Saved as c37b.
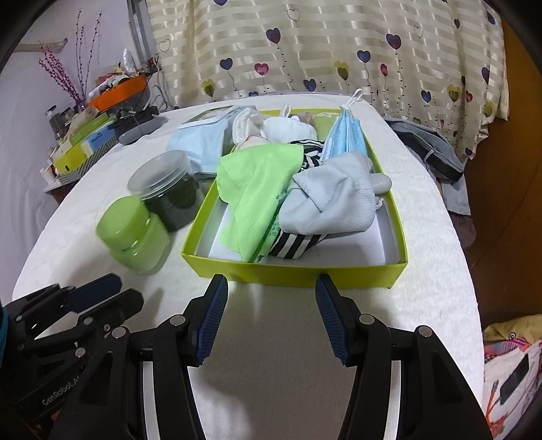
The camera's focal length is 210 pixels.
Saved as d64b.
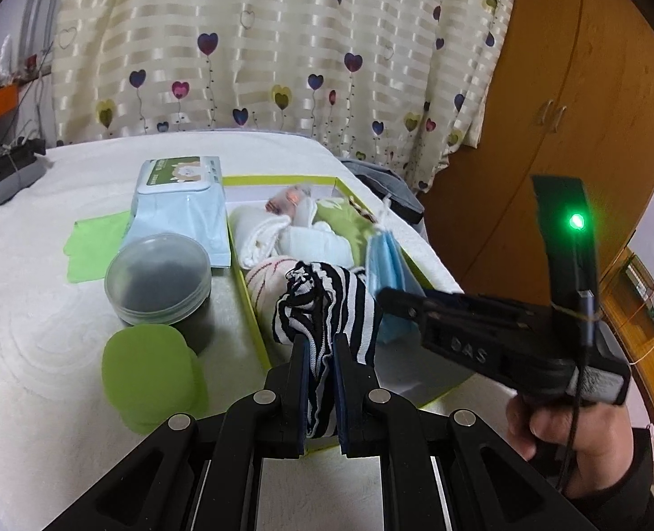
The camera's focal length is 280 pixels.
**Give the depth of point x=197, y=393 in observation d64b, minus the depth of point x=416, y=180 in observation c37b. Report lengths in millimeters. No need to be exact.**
-89mm

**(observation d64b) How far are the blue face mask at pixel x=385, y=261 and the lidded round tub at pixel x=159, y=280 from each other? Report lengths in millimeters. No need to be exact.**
~163mm

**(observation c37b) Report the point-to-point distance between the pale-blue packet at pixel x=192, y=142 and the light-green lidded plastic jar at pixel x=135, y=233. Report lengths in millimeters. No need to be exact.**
~127mm

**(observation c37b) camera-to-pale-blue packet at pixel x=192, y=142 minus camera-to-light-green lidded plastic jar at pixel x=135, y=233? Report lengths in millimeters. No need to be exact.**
~75mm

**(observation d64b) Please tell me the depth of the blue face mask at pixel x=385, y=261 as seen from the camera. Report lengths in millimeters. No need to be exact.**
~216mm

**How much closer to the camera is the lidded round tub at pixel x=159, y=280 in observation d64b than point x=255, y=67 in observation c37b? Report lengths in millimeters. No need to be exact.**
426mm

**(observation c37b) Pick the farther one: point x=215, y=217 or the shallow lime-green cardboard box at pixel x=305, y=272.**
point x=215, y=217

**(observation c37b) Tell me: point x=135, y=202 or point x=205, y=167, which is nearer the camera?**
point x=135, y=202

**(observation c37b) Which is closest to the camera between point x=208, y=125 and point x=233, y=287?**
point x=233, y=287

